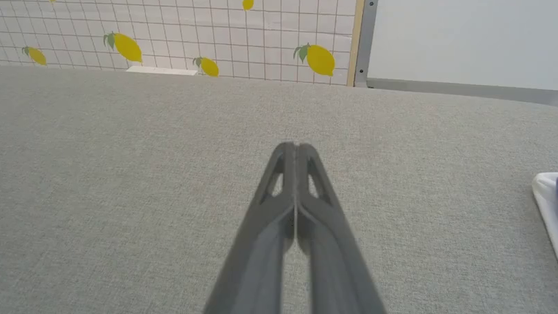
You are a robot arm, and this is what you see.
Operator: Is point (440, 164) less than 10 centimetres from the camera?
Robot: nope
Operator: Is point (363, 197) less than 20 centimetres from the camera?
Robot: nope
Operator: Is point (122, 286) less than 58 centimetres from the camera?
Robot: yep
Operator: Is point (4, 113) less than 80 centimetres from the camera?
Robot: yep
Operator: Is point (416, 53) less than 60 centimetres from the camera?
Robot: nope
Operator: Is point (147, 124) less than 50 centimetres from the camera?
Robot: yep
